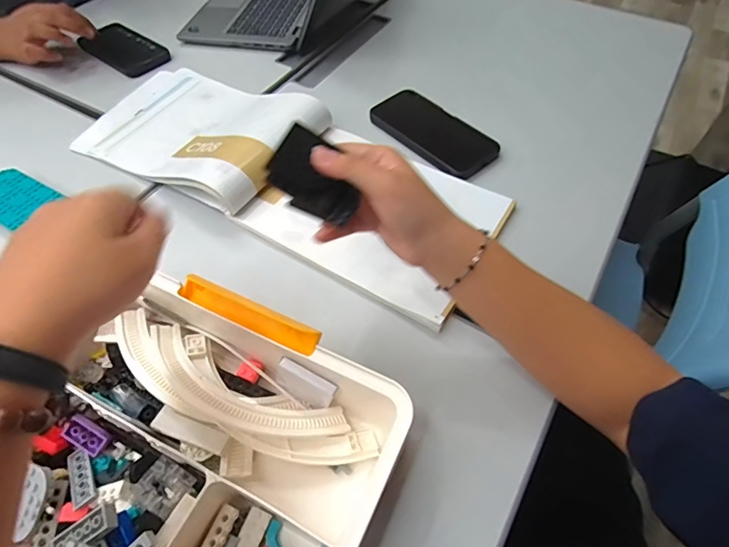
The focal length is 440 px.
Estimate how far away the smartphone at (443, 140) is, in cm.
57.0
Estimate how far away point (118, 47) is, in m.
0.698
